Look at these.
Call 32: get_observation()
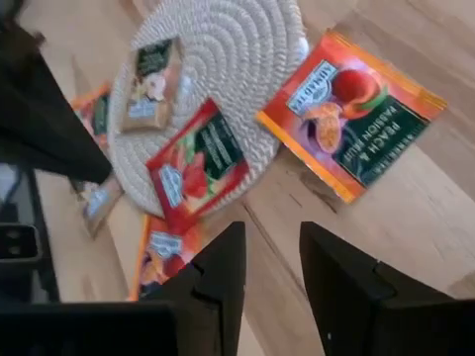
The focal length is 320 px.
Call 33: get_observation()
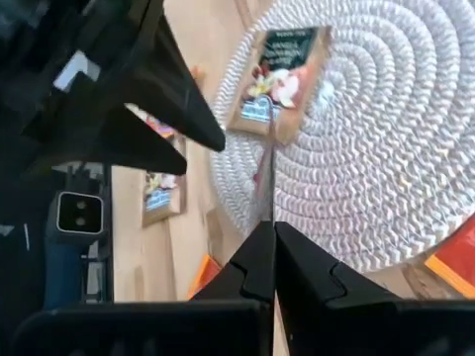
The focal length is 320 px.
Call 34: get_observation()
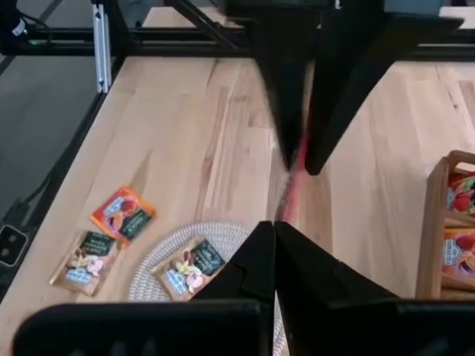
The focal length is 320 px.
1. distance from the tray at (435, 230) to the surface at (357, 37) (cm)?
About 32.6 cm
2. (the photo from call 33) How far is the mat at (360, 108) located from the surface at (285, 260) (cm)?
About 11.9 cm
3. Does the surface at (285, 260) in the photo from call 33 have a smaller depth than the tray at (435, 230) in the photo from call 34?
Yes
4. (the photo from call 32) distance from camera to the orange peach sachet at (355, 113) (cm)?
About 16.5 cm
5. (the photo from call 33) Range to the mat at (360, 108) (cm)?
About 17.0 cm
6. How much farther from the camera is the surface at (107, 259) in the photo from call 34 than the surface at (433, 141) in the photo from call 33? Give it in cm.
27.3 cm
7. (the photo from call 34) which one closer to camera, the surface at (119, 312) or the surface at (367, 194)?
The surface at (119, 312)
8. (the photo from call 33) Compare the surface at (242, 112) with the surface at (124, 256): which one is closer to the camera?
The surface at (242, 112)
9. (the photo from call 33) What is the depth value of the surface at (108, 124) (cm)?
About 16.5 cm
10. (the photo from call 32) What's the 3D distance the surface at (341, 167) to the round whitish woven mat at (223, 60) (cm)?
About 11.9 cm
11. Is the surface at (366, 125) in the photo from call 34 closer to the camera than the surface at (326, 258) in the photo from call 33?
No
